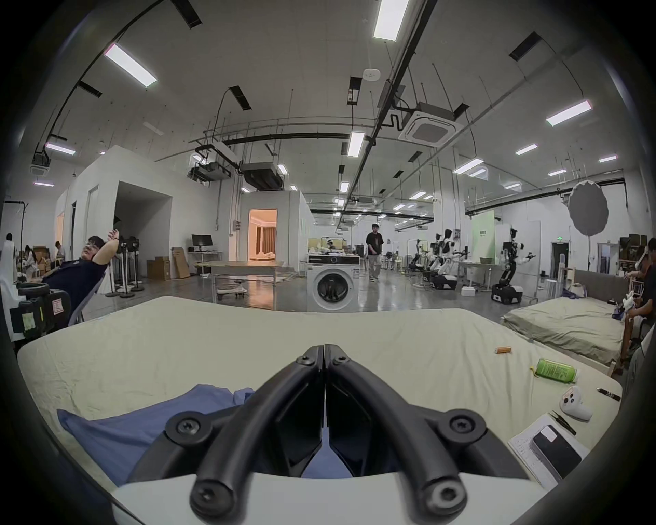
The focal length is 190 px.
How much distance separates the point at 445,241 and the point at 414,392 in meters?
4.939

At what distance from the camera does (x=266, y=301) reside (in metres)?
3.168

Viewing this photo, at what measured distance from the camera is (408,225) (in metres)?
7.897

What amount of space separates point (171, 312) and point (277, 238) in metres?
6.350

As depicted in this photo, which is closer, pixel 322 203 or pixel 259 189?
pixel 259 189

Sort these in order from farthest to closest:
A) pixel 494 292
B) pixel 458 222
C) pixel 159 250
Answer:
pixel 458 222
pixel 159 250
pixel 494 292

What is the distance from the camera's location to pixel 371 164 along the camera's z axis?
26.432ft

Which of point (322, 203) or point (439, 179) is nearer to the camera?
point (439, 179)

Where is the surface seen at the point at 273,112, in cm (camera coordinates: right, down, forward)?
(-171.1, -471.7, 472.0)

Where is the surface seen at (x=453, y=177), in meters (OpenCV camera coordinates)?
(4.813, -3.291, 5.955)

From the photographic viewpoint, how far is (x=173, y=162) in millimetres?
6003

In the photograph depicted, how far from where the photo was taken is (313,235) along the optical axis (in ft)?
27.553

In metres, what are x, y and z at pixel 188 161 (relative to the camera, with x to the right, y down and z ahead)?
(-6.011, -4.368, 6.201)

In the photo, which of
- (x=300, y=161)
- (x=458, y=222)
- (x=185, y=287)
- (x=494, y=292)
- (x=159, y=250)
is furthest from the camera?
(x=300, y=161)

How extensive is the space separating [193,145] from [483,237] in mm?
10547

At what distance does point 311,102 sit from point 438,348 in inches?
249.51

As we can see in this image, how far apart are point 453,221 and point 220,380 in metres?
7.705

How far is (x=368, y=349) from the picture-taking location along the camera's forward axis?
24.22 inches

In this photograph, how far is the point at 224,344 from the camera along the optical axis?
578 mm

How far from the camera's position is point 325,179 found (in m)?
8.473

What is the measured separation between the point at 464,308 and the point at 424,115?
3.390m

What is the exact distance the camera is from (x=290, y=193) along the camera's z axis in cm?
681.9

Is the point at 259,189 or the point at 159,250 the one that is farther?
the point at 259,189
